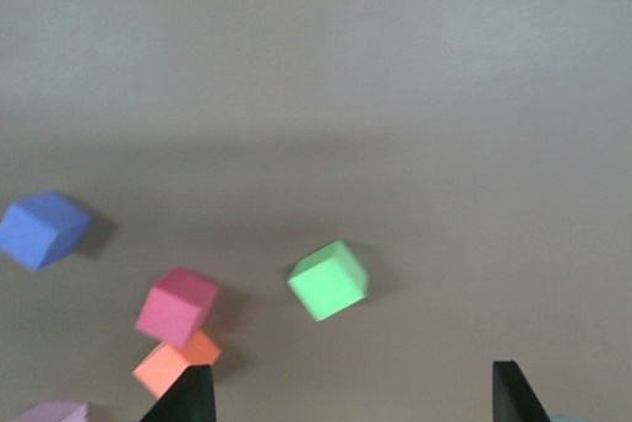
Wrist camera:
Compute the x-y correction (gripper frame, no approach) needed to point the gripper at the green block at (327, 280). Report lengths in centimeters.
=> 5.1 centimeters to the left; 7.5 centimeters down
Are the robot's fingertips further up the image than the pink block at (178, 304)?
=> no
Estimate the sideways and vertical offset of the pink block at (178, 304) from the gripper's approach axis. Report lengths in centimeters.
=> 22.4 centimeters to the left; 10.8 centimeters down
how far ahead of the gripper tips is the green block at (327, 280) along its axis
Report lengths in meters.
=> approximately 0.353 meters
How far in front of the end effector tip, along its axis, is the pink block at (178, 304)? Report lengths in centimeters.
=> approximately 36.9 centimeters
